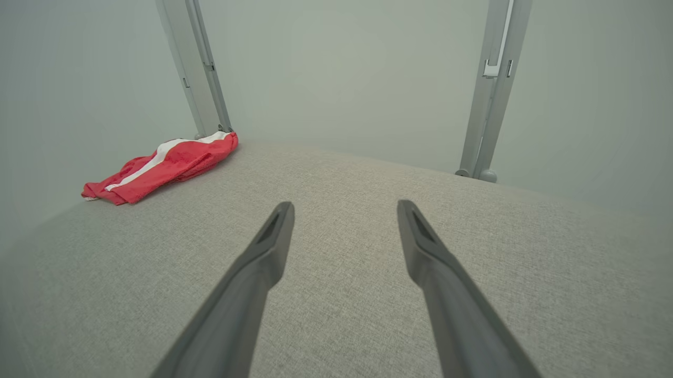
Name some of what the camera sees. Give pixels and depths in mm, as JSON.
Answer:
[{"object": "grey table", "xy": [526, 289], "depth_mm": 212}]

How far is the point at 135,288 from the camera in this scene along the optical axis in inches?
10.18

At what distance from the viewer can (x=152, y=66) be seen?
0.884 metres

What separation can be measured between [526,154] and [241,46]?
95.3cm

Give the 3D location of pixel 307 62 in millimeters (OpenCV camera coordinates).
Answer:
(-85, -393, 800)

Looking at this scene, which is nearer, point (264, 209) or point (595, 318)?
point (595, 318)

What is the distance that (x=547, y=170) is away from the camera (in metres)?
0.590

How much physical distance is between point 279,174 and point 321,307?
25.8cm

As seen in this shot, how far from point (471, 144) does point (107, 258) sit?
73.7 centimetres

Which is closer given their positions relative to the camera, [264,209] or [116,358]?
[116,358]

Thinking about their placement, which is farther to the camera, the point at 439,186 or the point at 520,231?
the point at 439,186

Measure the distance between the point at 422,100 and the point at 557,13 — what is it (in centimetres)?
29.8

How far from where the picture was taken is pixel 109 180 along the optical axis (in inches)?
17.67

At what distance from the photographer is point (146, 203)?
0.390 m

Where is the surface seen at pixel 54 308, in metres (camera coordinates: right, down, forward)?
(-0.297, 0.128, 0.256)

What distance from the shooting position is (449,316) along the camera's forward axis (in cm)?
6.4

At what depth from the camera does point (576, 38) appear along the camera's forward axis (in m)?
0.459

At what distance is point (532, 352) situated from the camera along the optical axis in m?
0.171
